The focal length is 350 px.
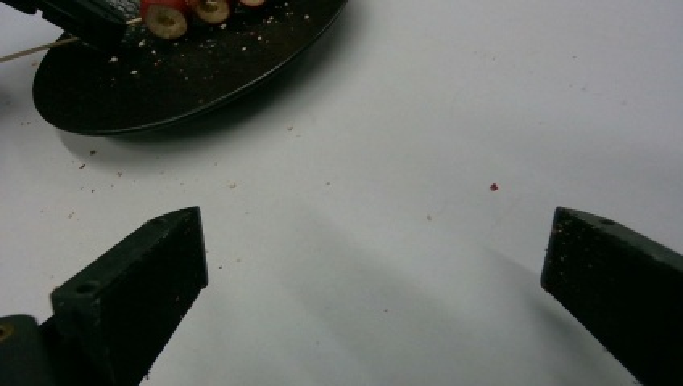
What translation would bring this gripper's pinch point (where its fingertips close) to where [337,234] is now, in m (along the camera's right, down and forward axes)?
(-0.010, 0.009, 0.019)

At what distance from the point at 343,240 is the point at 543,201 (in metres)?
0.071

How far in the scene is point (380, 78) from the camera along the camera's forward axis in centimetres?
17.7

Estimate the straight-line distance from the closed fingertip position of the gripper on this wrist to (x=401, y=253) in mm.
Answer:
21

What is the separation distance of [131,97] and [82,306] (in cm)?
17.7

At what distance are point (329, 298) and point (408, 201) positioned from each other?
0.046m

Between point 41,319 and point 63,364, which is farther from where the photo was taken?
point 41,319

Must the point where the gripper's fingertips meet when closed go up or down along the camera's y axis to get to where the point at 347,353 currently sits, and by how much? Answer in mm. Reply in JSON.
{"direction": "down", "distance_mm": 43}

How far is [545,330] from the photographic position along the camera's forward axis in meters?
0.098

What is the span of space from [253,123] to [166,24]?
0.109 m

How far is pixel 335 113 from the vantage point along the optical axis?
6.68 inches

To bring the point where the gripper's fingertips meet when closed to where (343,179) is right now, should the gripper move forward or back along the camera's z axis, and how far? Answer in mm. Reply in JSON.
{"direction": "forward", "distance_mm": 33}

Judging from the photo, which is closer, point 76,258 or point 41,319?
point 41,319

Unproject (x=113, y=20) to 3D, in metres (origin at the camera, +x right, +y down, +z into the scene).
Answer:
(-0.145, -0.110, 0.221)

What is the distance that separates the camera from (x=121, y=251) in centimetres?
6.7

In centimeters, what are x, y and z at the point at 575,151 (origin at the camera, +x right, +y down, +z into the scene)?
(8.7, -1.5, 12.9)

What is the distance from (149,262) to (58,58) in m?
0.241

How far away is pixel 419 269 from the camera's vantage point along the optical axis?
11.7 centimetres

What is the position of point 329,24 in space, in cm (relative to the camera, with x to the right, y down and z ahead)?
(-0.6, -8.3, 17.3)

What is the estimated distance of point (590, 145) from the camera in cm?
12.9

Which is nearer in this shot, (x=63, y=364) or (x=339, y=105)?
(x=63, y=364)

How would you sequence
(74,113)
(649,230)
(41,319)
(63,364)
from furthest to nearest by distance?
(74,113) > (41,319) > (649,230) > (63,364)

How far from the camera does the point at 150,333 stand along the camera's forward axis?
0.067 meters

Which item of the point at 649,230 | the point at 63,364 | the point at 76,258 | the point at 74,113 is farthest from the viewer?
the point at 74,113

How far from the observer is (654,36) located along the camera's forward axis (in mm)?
152

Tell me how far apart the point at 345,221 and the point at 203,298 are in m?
0.059

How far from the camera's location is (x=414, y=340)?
0.104m
